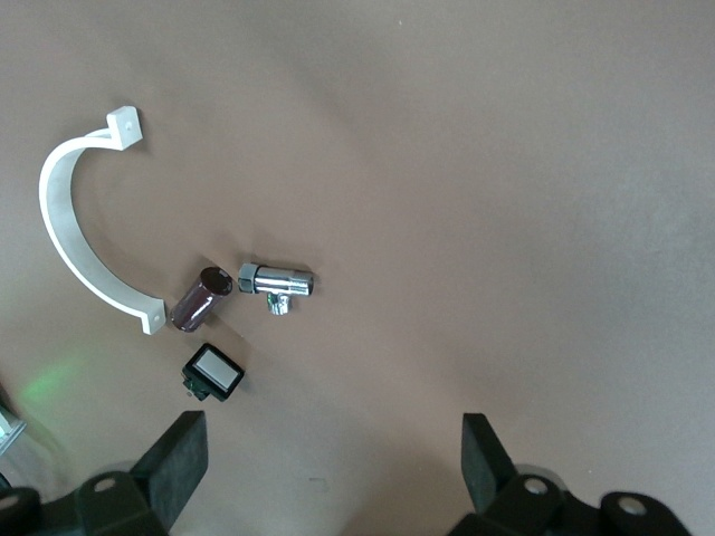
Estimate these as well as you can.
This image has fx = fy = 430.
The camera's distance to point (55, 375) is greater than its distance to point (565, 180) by 232 mm.
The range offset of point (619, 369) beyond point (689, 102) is 91 mm.
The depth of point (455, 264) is 321 mm.
